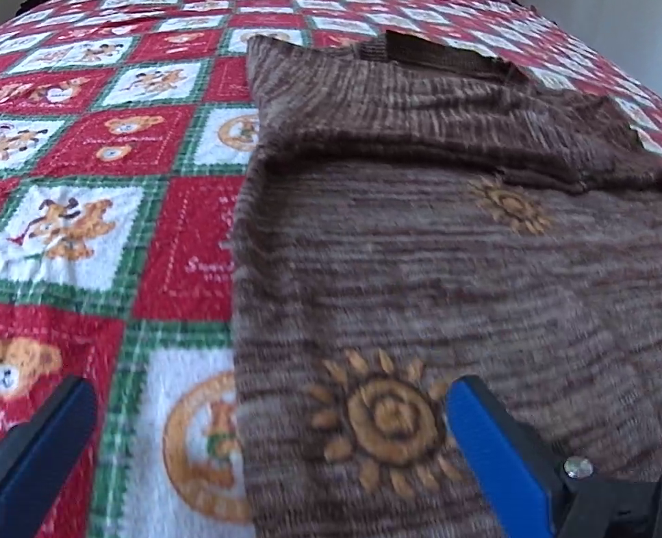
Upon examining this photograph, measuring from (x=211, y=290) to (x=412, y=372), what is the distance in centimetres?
8.3

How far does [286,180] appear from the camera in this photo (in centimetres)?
21.1

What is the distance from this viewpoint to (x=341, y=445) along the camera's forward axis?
0.391ft

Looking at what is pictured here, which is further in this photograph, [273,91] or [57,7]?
[57,7]

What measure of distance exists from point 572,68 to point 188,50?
25.61 inches

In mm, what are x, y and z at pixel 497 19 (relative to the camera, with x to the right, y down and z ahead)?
(407, -564, 793)

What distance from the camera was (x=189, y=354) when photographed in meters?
0.138

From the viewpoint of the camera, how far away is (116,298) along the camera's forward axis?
15.0 cm

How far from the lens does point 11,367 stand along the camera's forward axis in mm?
118

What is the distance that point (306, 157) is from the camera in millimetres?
226

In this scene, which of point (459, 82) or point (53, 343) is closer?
point (53, 343)

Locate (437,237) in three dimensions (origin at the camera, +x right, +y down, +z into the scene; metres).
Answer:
(0.052, -0.015, 0.198)

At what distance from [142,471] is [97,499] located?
0.017 metres

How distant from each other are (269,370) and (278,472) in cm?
3.5

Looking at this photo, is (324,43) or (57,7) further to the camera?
(57,7)

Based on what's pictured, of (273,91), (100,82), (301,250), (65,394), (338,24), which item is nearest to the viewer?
(65,394)

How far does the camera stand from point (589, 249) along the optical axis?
208 mm

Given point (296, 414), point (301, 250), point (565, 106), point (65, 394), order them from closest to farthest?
point (65, 394), point (296, 414), point (301, 250), point (565, 106)

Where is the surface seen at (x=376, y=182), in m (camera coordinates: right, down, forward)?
(0.025, -0.046, 0.224)

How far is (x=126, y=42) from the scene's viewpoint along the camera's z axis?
373mm

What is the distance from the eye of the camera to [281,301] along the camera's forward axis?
0.511 ft

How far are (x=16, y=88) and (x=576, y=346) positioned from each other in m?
0.467

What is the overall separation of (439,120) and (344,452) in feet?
0.781
